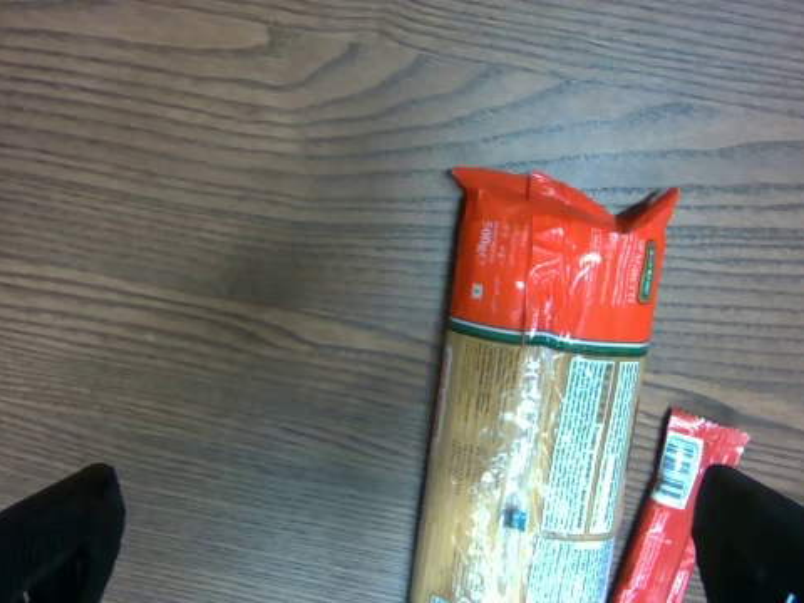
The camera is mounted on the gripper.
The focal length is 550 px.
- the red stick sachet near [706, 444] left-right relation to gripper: right
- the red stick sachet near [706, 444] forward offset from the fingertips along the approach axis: 12.0 centimetres
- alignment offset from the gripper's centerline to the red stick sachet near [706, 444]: right by 13.7 centimetres; down by 9.2 centimetres
